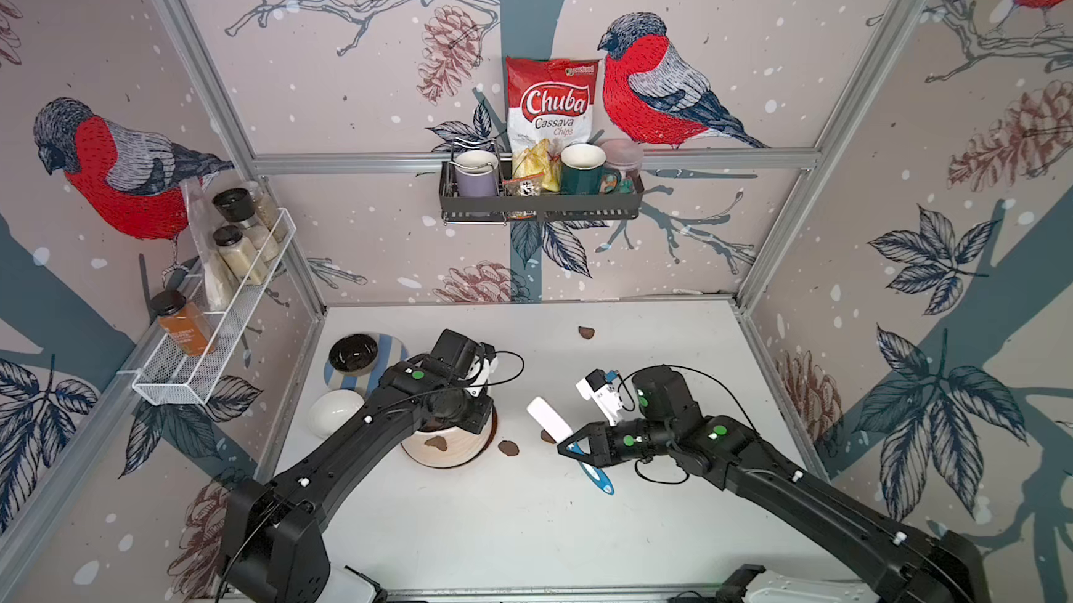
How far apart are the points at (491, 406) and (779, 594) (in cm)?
47.0
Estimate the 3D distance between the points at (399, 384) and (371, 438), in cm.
9.1
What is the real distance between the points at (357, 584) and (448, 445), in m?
0.28
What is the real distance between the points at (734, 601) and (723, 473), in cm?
25.3
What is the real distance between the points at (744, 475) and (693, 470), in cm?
6.0
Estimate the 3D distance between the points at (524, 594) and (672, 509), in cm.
32.3
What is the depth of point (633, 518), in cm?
86.5
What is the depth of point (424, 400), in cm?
56.5
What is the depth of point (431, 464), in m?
0.91
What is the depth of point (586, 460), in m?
0.69
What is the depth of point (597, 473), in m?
0.70
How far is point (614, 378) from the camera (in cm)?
70.7
